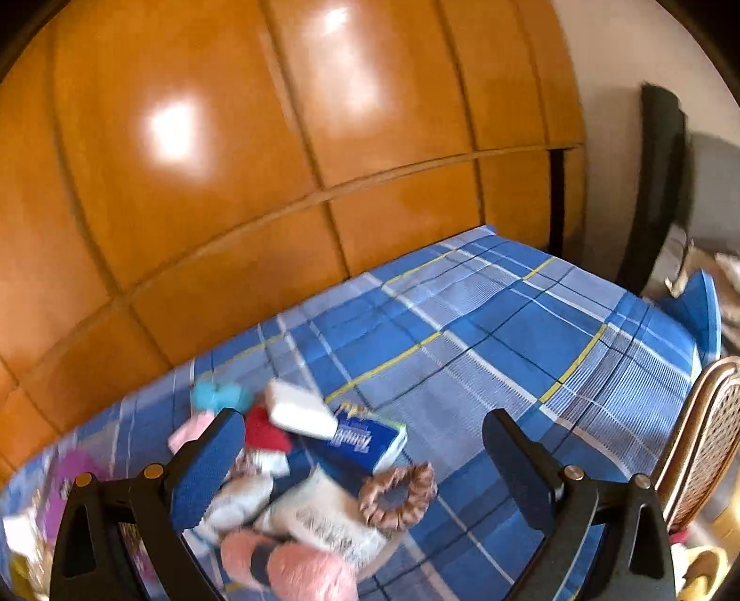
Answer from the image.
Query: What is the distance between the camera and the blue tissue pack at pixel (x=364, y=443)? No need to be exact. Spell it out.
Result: Twenty-two centimetres.
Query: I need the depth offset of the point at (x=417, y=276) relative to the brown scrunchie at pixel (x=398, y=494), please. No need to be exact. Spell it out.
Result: Twenty-eight centimetres.
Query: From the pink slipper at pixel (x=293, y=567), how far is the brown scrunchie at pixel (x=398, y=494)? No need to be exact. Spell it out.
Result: Eleven centimetres.
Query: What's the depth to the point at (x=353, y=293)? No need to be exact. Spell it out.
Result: Forty-eight centimetres.
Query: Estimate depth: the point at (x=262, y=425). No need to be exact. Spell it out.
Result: Twenty-two centimetres.
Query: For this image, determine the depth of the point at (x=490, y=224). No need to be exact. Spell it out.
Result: Sixty-seven centimetres.
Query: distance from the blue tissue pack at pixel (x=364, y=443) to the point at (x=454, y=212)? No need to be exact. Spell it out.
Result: Fifty-four centimetres.
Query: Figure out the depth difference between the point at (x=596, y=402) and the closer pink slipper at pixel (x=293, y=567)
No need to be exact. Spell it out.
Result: Nine centimetres.
